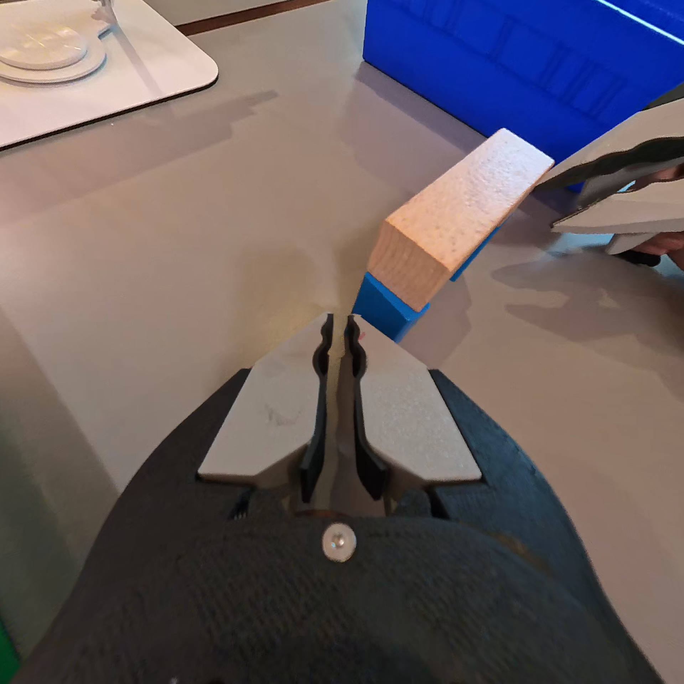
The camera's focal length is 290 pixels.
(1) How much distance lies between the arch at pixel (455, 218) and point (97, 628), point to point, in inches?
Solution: About 5.1 inches, straight-line.
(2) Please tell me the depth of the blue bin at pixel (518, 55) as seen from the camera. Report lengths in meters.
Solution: Roughly 0.224 meters from the viewpoint.
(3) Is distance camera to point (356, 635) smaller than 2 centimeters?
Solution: no
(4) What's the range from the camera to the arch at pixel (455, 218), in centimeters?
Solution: 10.4 centimeters or so.
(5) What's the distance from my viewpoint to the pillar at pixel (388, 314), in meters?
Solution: About 0.128 meters from the camera.
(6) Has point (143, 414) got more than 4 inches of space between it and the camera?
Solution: yes
